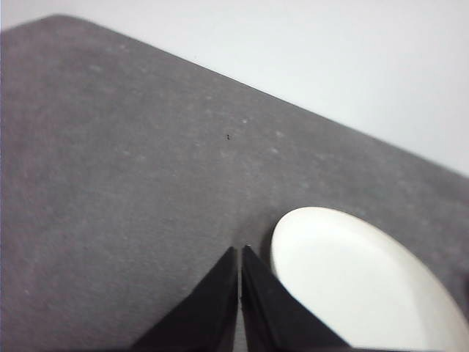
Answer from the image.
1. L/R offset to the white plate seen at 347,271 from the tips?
0.108 m right.
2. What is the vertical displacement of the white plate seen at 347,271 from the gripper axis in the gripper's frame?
Approximately 0.137 m down.
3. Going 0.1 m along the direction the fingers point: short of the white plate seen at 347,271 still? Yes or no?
Yes.
